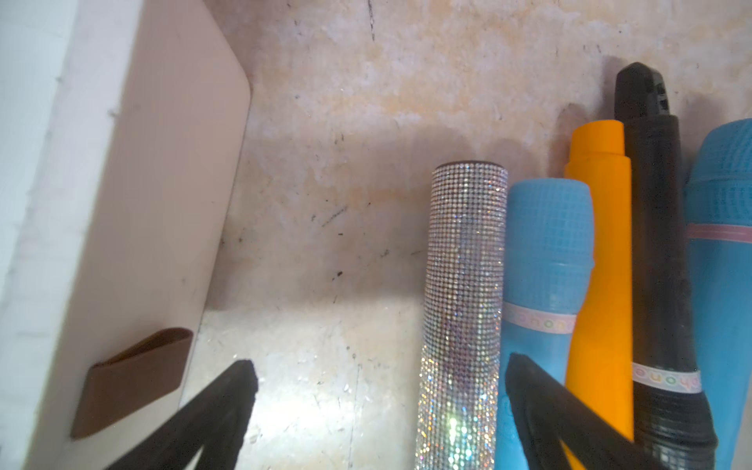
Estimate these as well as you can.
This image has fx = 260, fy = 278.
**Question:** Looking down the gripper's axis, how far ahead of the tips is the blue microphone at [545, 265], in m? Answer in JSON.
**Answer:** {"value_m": 0.045}

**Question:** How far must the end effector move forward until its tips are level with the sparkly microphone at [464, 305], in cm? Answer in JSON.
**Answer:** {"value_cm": 3.6}

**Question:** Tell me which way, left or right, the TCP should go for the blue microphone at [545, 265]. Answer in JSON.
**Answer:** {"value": "right"}

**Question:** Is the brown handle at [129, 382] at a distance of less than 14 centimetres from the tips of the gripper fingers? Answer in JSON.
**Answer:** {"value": true}

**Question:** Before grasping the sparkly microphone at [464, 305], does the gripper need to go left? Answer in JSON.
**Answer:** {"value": false}

